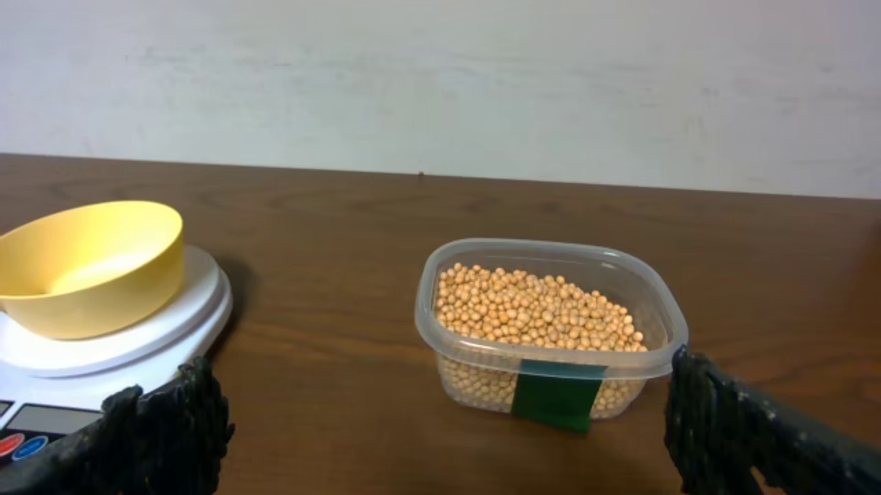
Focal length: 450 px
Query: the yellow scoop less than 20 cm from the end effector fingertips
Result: No
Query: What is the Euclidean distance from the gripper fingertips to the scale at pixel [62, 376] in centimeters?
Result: Approx. 29.5 cm
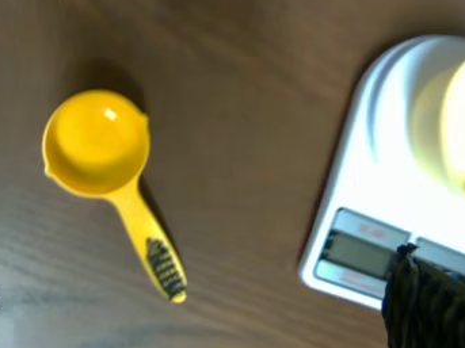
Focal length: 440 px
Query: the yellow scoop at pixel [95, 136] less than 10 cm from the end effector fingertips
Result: No
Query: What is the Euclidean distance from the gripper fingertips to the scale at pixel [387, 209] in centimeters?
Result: Approx. 27.7 cm
